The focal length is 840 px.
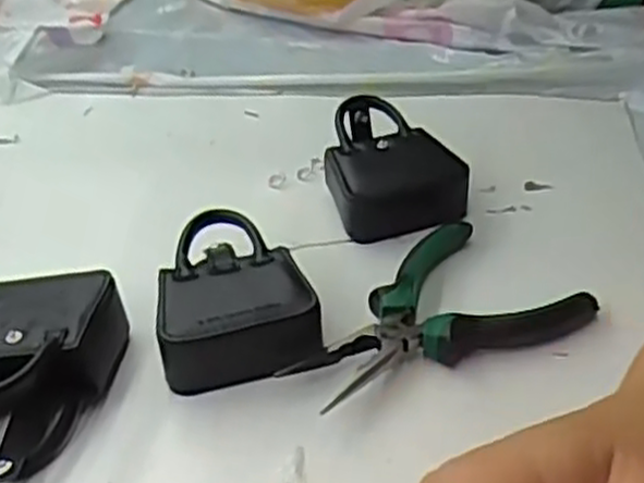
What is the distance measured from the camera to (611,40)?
69.5cm

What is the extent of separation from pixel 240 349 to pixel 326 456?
6.6 cm

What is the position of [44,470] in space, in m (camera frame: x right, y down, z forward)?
(-0.120, 0.099, 0.367)

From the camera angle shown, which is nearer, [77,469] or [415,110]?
[77,469]

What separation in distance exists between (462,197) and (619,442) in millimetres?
329

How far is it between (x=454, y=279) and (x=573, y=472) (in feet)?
1.044

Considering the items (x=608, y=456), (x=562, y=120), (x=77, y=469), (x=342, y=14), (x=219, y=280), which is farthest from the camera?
(x=342, y=14)

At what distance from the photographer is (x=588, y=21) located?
73.9 centimetres

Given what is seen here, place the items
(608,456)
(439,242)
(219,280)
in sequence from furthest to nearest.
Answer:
1. (439,242)
2. (219,280)
3. (608,456)

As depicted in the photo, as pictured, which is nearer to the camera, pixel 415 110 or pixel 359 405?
pixel 359 405

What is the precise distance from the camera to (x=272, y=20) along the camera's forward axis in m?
0.791

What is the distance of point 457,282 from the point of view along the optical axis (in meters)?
0.489

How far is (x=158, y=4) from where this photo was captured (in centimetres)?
86.9

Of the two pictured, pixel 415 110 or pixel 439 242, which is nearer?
pixel 439 242

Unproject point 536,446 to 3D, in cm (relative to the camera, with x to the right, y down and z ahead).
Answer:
(4.5, 4.3, 17.4)

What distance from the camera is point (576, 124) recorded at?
0.639 m

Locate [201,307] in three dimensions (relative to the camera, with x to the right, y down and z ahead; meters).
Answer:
(-0.057, 0.031, 0.399)

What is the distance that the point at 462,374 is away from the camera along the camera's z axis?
1.298ft

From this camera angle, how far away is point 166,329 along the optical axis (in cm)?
38.7

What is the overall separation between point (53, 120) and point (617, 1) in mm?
506

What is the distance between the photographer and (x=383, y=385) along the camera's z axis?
39.0 cm

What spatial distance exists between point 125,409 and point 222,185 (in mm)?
199

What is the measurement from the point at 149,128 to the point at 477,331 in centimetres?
35.2
